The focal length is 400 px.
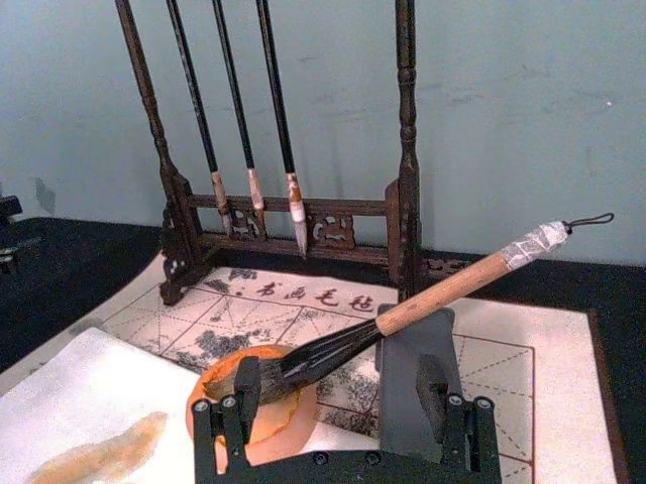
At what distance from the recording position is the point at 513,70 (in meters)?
0.356

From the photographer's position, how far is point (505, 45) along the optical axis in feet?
1.146

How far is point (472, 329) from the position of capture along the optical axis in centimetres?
33.4

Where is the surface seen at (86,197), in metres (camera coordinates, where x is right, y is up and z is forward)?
(-0.428, 0.083, 0.721)

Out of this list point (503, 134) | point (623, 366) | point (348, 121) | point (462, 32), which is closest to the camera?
point (623, 366)

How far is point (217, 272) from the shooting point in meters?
0.484

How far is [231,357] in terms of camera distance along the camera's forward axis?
32.0 centimetres

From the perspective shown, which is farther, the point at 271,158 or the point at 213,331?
the point at 271,158

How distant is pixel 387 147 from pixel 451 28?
0.129 meters

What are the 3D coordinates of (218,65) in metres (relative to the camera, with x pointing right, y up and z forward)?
(-0.124, 0.215, 0.479)

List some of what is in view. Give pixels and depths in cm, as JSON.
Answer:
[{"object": "grey box", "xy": [406, 375], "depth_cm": 22.2}, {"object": "brush", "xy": [454, 286], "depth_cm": 22.4}, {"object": "inkstone", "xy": [270, 411], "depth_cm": 26.5}]

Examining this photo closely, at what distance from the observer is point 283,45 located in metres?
0.434

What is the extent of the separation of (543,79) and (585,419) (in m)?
0.278

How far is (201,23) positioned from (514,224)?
42.2cm

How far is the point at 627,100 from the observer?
1.090 feet

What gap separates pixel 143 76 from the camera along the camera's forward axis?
37.0cm

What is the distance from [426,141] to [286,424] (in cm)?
30.6

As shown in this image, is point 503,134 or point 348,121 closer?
point 503,134
